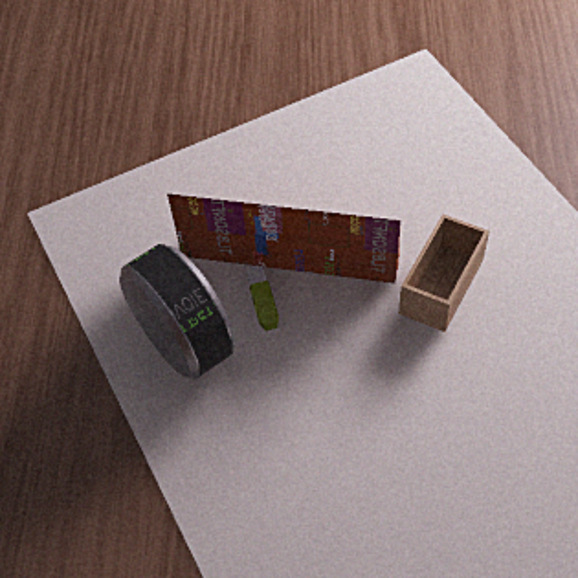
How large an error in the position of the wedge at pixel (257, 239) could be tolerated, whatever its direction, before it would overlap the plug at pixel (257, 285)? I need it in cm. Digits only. 0.6
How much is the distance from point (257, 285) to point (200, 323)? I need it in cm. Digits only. 9.2
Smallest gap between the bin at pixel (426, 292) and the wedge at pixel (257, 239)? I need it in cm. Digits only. 1.2
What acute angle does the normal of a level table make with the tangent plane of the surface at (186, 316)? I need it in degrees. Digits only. 49
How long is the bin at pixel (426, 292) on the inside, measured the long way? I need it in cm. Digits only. 6.3
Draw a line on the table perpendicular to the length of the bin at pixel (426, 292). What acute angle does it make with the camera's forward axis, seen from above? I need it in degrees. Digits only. 62
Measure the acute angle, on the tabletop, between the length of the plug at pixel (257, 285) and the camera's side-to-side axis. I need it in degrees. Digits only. 76
